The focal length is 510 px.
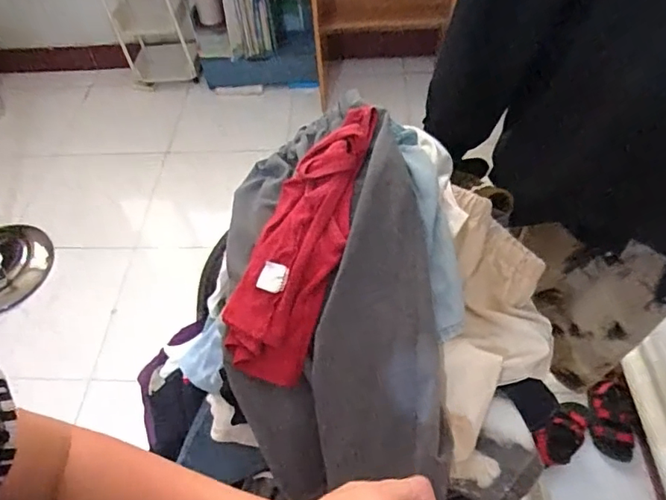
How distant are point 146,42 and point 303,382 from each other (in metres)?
1.94

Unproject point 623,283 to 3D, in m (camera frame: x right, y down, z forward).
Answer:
(0.483, 0.057, 0.879)

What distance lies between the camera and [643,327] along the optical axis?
91.1cm

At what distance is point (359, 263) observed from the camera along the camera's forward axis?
1.999 feet

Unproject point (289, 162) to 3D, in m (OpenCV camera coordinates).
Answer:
(-0.068, -0.137, 0.793)

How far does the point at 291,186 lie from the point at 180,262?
1.16m

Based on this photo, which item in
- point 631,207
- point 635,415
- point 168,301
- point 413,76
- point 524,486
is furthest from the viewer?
point 413,76

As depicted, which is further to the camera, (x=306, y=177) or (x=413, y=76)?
(x=413, y=76)

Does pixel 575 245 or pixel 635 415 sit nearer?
pixel 575 245

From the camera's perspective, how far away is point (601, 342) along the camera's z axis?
100.1 cm

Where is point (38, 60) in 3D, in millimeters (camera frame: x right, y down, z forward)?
(-1434, -924, 2397)

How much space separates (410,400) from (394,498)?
192 mm

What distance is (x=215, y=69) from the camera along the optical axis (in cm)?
209.1

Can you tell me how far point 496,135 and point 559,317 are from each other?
447mm

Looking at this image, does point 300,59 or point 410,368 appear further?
point 300,59

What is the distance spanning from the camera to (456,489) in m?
0.58

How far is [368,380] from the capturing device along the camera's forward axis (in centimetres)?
60.7

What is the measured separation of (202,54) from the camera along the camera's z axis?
2.05 m

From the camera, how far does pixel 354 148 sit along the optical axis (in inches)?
25.96

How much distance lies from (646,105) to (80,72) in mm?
2367

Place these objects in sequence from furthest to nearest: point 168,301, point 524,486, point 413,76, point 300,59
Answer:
point 413,76 → point 300,59 → point 168,301 → point 524,486

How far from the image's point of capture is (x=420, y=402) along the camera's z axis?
59.3 cm

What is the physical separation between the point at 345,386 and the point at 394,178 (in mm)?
260
